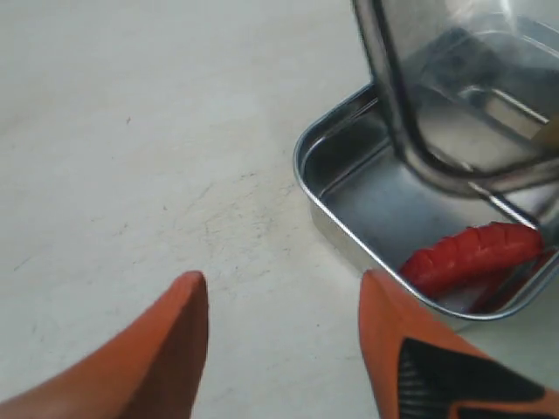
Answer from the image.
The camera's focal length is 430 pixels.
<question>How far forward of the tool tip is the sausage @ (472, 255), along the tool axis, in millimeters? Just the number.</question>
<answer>118</answer>
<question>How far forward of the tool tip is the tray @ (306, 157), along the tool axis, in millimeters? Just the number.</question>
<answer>158</answer>
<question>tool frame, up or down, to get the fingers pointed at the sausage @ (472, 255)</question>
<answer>down</answer>
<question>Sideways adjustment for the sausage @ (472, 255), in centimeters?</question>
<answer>right 11</answer>
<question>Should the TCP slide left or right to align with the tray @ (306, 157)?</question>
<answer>right</answer>
